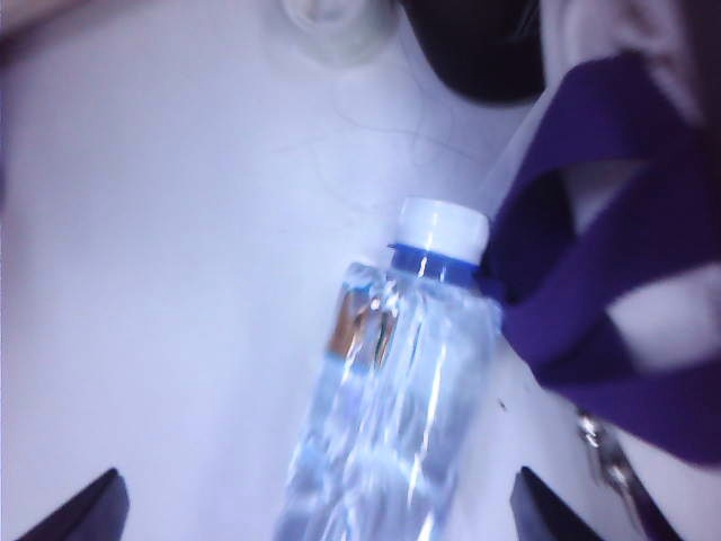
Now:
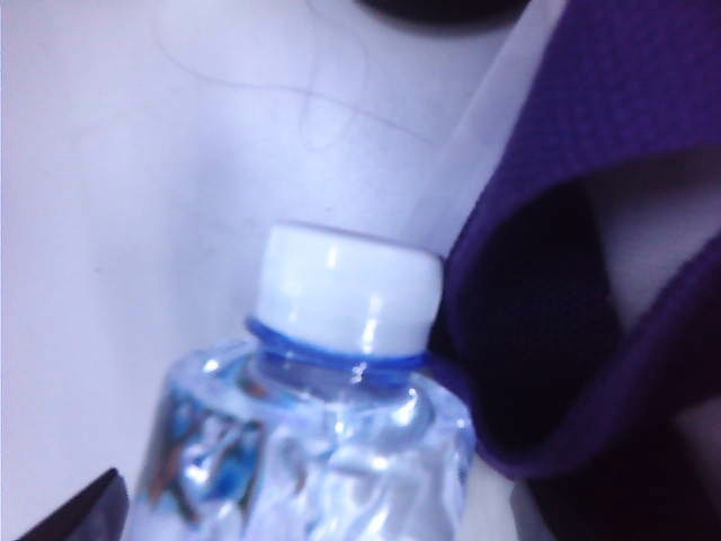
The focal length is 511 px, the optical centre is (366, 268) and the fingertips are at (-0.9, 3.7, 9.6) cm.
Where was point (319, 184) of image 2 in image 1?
[418, 185]
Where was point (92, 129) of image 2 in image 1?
[285, 149]
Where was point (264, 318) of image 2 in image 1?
[401, 240]
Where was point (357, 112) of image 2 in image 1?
[443, 146]
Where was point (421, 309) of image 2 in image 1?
[481, 241]
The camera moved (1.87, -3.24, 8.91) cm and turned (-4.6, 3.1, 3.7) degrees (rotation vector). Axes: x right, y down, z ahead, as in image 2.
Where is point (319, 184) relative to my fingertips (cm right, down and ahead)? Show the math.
Match in image 1: (418, 185)
Lens distortion: small
Corrected for the turn = (418, 185) rotated by (4.6, -3.1, -3.7) degrees = (384, 140)
Disparity in x = 384 - 319 = 65 px
Pixels from centre = 384 - 366 = 18 px
Depth = (focal length × move right - pixels from centre × move ahead) / disparity = (511 × 1.87 - 18 × 8.91) / 65 = (955.57 - 160.38) / 65 = 795.19 / 65 = 12.2 cm
Right of the camera = (x - centre x) × depth / focal length = (319 - 366) × 12.2 / 511 = -1.1 cm
Down from the camera = (y - centre y) × depth / focal length = (184 - 268) × 12.2 / 511 = -2.0 cm
From the fingertips = (right, down, depth) - fingertips = (-1.1, -2.0, 12.2) - (-0.9, 3.7, 9.6) = (-0.2, -5.7, 2.6) cm
Is that point where the fingertips would close? no
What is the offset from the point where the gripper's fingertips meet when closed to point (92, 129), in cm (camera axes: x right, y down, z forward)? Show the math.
Match in image 1: (285, 149)
Lens distortion: small
Corrected for the turn = (285, 149) rotated by (4.6, -3.1, -3.7) degrees = (245, 110)
Disparity in x = 245 - 92 = 153 px
Pixels from centre = 245 - 366 = -121 px
Depth = (focal length × move right - pixels from centre × move ahead) / disparity = (511 × 1.87 - (-121) × 8.91) / 153 = (955.57 - (-1078.11)) / 153 = 2033.68 / 153 = 13.3 cm
Right of the camera = (x - centre x) × depth / focal length = (92 - 366) × 13.3 / 511 = -7.1 cm
Down from the camera = (y - centre y) × depth / focal length = (129 - 268) × 13.3 / 511 = -3.6 cm
From the fingertips = (right, down, depth) - fingertips = (-7.1, -3.6, 13.3) - (-0.9, 3.7, 9.6) = (-6.2, -7.3, 3.7) cm
Is that point where the fingertips would close? no
